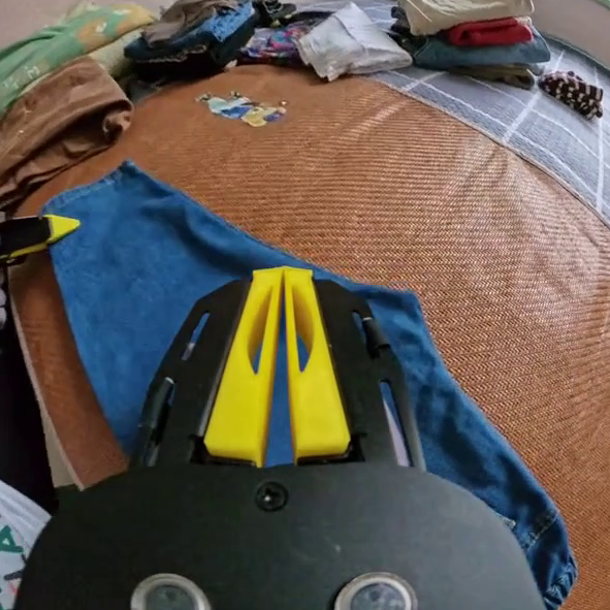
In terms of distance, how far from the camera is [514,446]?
0.927ft

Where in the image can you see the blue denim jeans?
[228,278]

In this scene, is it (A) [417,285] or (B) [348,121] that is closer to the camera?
(A) [417,285]

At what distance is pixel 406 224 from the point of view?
419 millimetres

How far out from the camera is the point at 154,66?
0.66 m

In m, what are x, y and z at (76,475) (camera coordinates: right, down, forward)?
(-0.301, 0.239, 0.281)

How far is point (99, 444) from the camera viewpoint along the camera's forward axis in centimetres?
29.3

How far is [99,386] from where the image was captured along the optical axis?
290 mm

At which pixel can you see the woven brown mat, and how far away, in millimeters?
[517,269], 384 millimeters

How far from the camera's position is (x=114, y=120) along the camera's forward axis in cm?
49.9

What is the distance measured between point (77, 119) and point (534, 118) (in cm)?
123.6

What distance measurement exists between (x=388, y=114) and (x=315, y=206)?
345mm

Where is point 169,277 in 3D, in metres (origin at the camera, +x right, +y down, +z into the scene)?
(-0.183, -0.035, 0.365)

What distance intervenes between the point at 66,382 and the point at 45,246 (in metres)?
0.25

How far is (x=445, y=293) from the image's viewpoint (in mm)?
371

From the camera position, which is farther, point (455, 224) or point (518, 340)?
point (455, 224)

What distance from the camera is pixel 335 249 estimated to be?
399 mm

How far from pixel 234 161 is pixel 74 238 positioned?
0.32 meters

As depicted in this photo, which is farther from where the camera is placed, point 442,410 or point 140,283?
point 140,283
